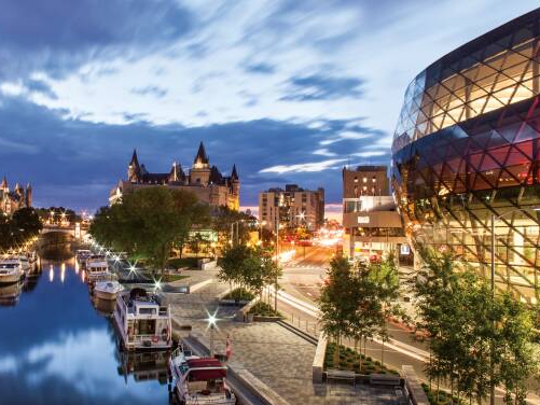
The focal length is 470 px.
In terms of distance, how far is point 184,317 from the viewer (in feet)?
120

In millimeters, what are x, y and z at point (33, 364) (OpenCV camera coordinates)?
(-15817, 10879, 29914)

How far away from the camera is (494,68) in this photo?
38012 millimetres

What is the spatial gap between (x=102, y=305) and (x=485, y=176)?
1549 inches

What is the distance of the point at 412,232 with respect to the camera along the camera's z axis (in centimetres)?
4971

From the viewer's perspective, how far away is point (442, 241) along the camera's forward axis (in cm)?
3913

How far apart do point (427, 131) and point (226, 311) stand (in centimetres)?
2343

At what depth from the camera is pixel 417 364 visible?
25588mm

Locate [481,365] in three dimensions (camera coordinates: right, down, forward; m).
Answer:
(6.93, 5.43, 16.26)

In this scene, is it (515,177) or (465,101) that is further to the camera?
(465,101)

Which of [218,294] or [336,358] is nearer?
[336,358]

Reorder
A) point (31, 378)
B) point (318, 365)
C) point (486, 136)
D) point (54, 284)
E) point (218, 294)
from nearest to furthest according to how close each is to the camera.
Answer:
point (318, 365) < point (31, 378) < point (486, 136) < point (218, 294) < point (54, 284)

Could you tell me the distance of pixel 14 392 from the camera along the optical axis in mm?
24420

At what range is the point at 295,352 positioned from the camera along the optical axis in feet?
88.6

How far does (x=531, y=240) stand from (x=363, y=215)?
156ft

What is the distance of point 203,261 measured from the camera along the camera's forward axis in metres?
78.0

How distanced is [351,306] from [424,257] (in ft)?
14.1

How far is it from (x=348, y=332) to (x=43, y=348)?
77.4 ft

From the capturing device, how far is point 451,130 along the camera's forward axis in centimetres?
3936

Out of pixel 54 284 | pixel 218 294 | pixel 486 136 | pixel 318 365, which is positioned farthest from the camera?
pixel 54 284

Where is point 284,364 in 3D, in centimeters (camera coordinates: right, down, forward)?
(69, 848, 2460)

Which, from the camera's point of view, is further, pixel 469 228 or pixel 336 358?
pixel 469 228

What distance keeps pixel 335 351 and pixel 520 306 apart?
11.5 metres
